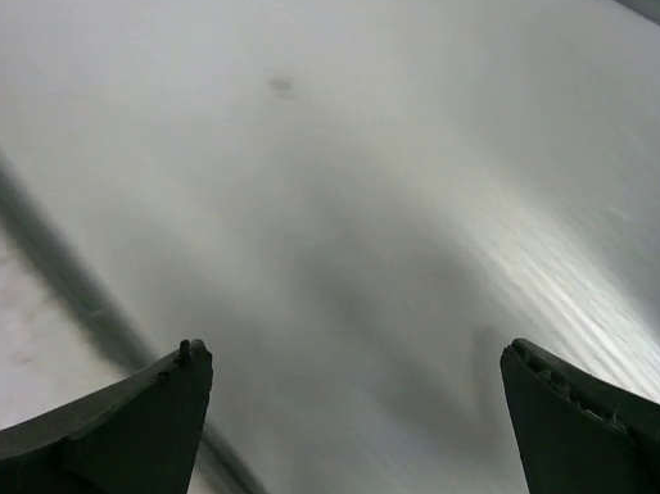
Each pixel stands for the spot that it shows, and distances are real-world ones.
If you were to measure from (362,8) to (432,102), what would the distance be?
0.157ft

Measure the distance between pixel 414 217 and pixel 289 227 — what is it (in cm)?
5.0

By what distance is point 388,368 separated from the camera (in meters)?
0.19

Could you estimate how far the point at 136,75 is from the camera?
0.745ft

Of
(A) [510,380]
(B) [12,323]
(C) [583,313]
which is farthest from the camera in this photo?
(B) [12,323]

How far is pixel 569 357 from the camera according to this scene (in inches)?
6.83

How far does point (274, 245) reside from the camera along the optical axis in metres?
0.20

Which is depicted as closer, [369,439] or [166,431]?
[166,431]

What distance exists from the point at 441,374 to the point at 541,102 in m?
0.11

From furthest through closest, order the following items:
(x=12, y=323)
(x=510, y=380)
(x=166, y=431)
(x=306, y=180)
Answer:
(x=12, y=323), (x=306, y=180), (x=510, y=380), (x=166, y=431)

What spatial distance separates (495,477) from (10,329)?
21.8 centimetres

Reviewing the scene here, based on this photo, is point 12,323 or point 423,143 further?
point 12,323

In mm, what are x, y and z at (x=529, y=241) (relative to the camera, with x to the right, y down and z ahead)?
(73, -2, 180)

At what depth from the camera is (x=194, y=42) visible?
0.22m

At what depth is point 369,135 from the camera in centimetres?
19.8

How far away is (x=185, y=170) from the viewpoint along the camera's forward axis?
21.8 cm

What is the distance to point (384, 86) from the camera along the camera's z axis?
19.8 centimetres

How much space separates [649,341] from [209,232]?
0.17m

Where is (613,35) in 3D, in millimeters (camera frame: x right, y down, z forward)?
(101, -76, 176)

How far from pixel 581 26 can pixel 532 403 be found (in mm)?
139

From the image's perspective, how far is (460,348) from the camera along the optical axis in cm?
18.3

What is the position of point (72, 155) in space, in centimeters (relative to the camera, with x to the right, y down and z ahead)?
(-11.4, -4.0, 23.3)

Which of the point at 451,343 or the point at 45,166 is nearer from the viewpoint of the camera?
the point at 451,343
